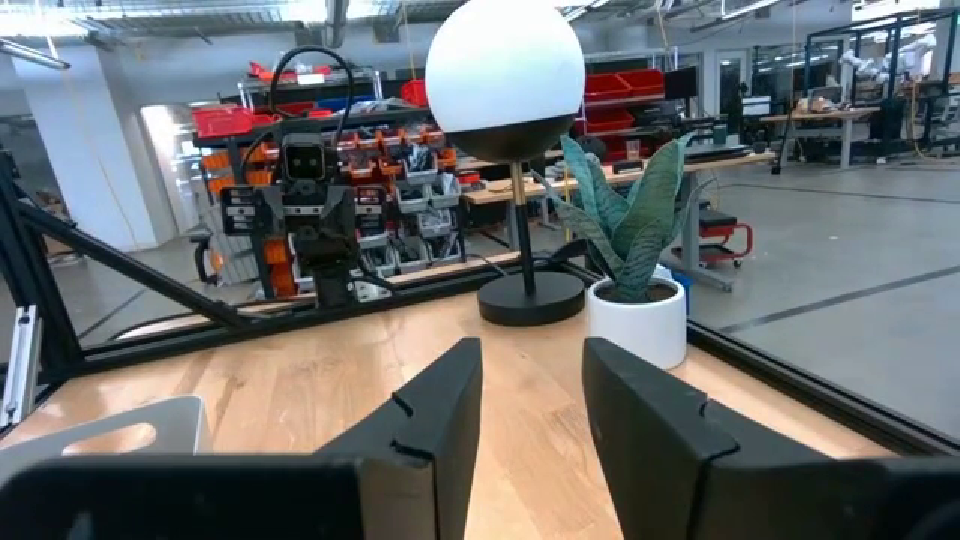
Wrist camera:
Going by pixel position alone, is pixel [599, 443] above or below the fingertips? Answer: Below
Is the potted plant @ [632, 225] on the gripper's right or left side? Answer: Right
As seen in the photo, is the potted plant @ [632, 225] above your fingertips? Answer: Yes
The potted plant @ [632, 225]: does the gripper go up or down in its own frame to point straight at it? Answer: Down
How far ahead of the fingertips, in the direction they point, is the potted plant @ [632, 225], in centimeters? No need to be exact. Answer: 34 cm
